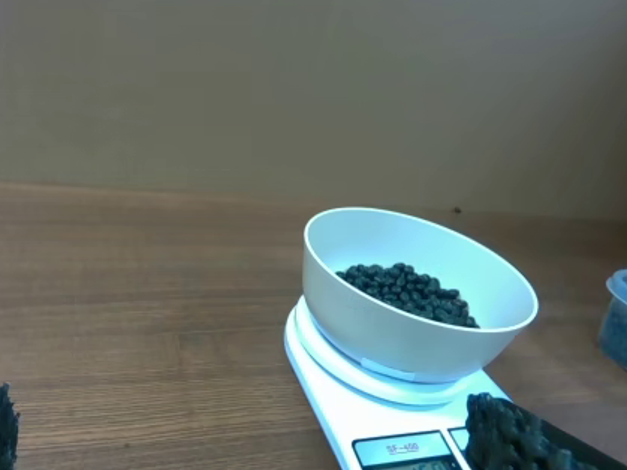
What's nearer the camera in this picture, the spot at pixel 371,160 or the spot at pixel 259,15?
The spot at pixel 259,15
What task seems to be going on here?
weighing something
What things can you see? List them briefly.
white bowl, black beans, digital scale, lidded container, table, gripper fingers
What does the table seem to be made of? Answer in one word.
wood
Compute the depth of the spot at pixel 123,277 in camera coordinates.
42.4 cm
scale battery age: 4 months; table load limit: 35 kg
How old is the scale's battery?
The scale's battery is 4 months old.
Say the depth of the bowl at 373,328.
30.2 cm
